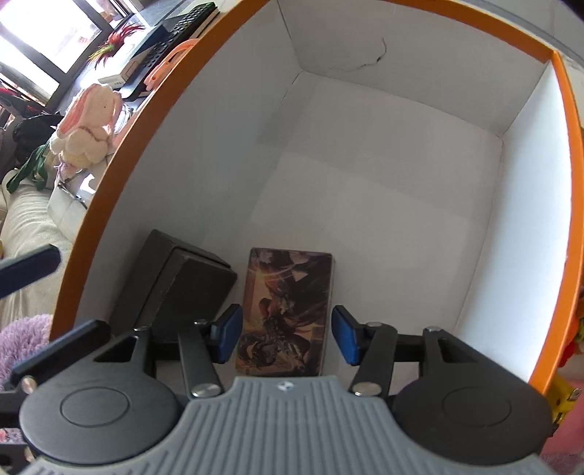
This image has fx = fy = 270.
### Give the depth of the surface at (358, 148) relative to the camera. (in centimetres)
~20.1 centimetres

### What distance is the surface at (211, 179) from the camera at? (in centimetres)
~19.2 centimetres

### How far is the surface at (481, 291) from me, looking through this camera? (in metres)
~0.144 metres

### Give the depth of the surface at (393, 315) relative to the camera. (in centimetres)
~17.0 centimetres

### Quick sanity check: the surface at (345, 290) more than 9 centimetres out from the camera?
Yes

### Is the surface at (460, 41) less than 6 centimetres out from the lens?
No

